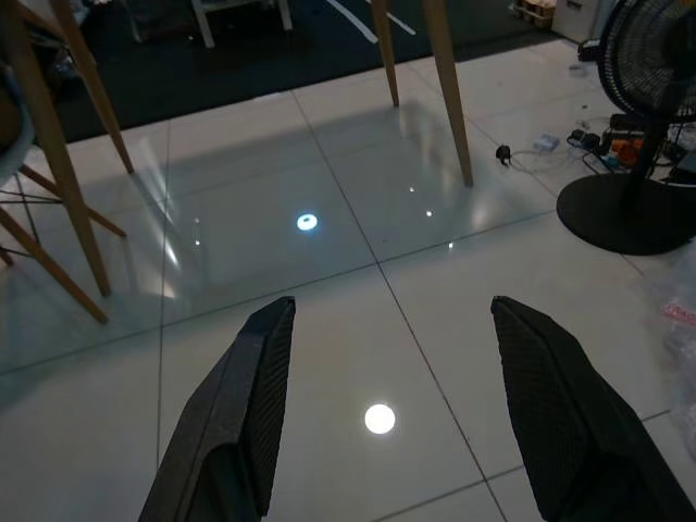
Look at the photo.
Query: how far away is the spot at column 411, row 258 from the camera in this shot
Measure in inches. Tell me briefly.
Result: The spot at column 411, row 258 is at a depth of 44.0 inches.
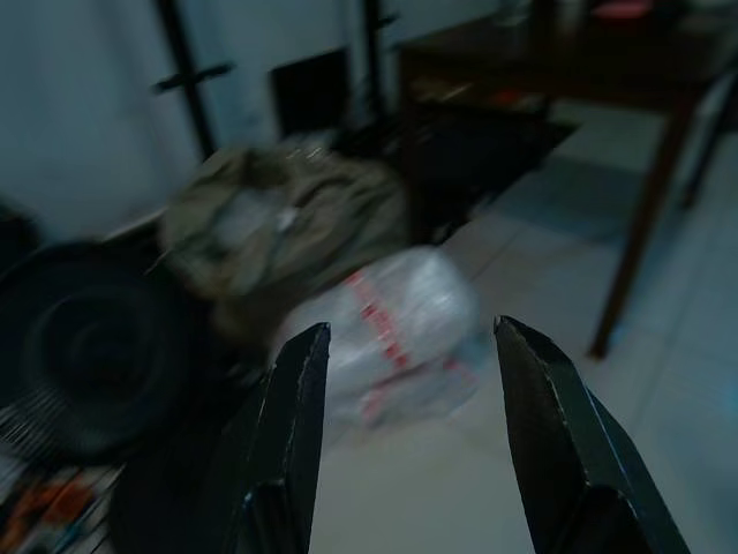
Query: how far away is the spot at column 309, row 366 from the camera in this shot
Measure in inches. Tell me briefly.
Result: The spot at column 309, row 366 is at a depth of 3.7 inches.
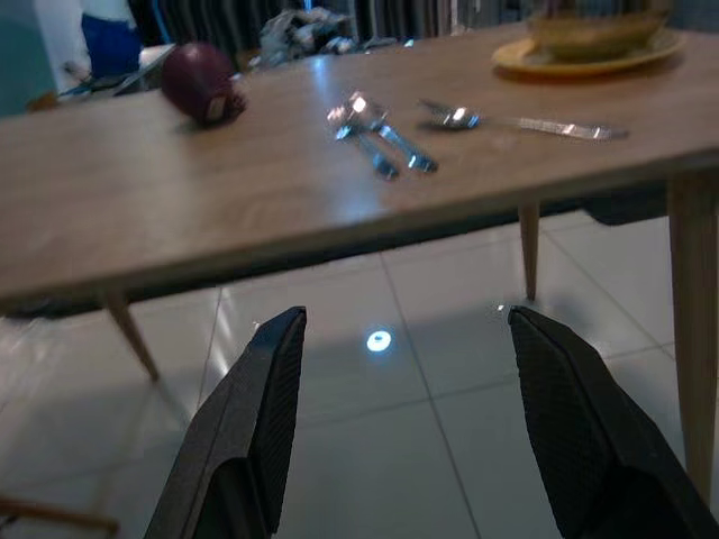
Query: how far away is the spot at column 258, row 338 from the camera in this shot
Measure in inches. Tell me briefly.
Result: The spot at column 258, row 338 is at a depth of 4.0 inches.
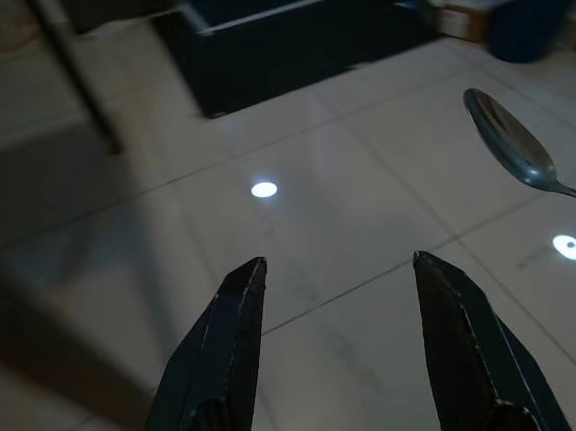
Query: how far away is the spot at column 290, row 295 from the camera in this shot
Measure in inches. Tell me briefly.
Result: The spot at column 290, row 295 is at a depth of 36.6 inches.
